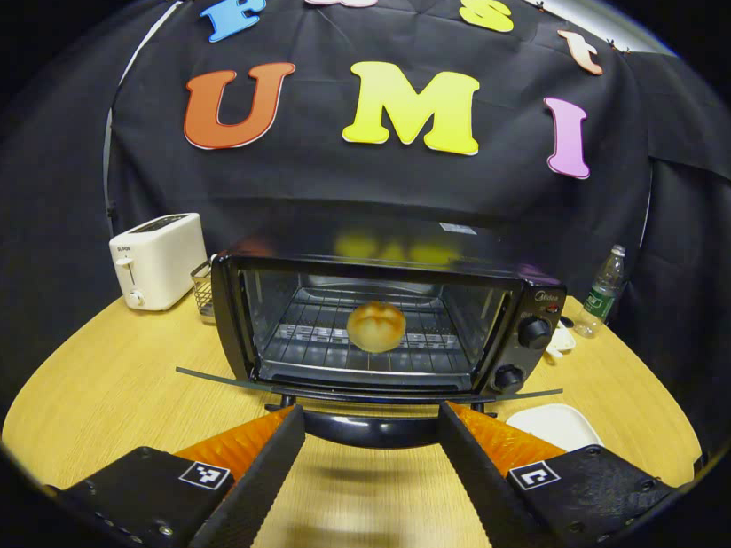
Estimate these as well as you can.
Find the electric oven. Give the pixel, then the depth in millimetres. It may not be in the frame, in which case answer 'none'.
x=388, y=321, 281mm

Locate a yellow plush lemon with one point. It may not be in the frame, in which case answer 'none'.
none

What depth would a depth sensor at the camera report for the spot at pixel x=402, y=137?
574mm

What's the distance from my viewpoint to the spot at pixel x=480, y=406?
251mm

From the camera, how far is the bottle? It may not be in the frame, in which case answer 'none'.
382mm

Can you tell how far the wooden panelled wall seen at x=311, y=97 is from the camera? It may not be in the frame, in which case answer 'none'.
none

Find the door handle. Give the pixel, then the depth in millimetres. It may not be in the frame, in which case answer 'none'.
x=369, y=426, 130mm

Can the camera see the white toaster right now?
Yes

